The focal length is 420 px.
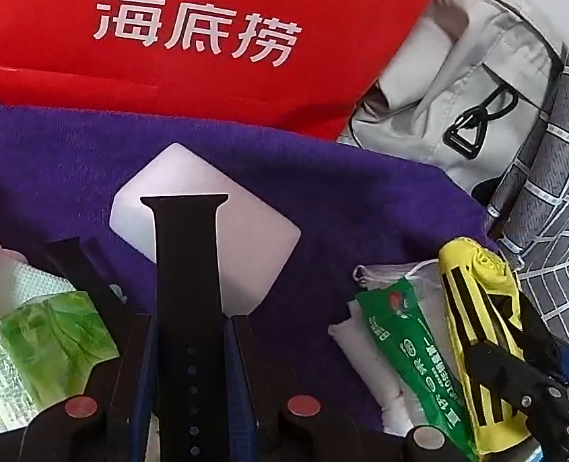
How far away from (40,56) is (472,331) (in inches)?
9.54

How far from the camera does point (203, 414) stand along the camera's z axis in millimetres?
109

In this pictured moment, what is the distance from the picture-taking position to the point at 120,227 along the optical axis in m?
0.178

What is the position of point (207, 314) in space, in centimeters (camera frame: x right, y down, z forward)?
(-2.4, 2.6, 12.6)

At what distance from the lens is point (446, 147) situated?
28.2 centimetres

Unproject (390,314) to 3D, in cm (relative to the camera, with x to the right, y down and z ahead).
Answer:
(6.0, 4.5, 22.3)

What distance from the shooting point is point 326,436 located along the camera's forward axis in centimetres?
7.3

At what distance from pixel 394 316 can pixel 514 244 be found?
12.1 cm

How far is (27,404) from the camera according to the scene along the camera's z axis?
95 mm

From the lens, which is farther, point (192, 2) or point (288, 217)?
point (288, 217)

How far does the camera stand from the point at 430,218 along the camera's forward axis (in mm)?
276

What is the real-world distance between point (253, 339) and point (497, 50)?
9.78 inches

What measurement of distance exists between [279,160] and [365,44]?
84 mm

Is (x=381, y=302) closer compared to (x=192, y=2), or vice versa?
(x=192, y=2)

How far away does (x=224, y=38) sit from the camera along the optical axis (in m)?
0.177

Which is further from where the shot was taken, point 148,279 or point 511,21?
point 511,21

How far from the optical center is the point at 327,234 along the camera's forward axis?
0.826 ft
